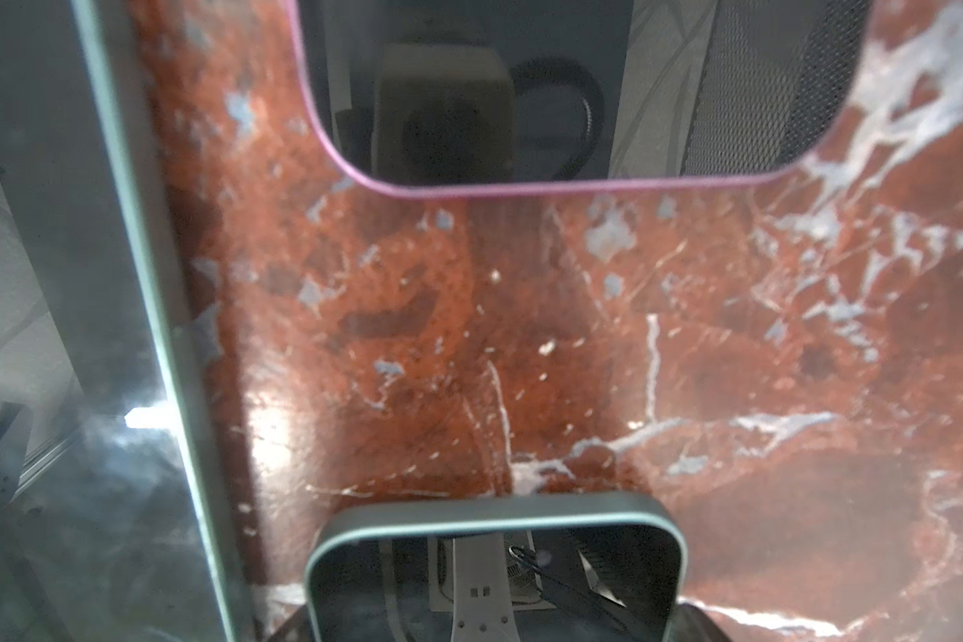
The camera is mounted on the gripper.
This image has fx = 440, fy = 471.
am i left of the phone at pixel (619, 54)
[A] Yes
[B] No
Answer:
[A] Yes
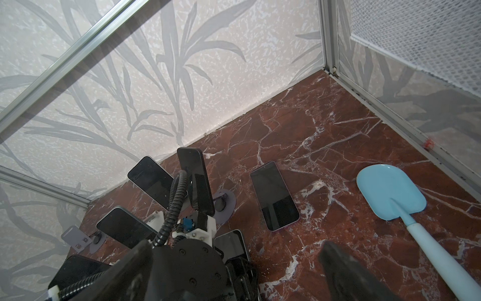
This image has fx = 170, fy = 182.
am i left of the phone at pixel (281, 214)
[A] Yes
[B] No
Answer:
[A] Yes
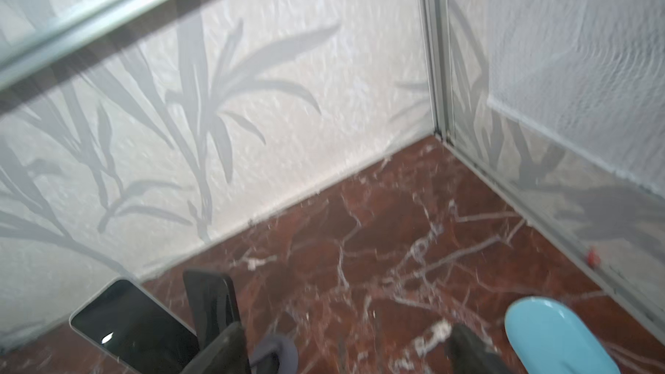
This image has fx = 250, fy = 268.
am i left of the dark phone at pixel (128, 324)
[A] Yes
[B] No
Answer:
[B] No
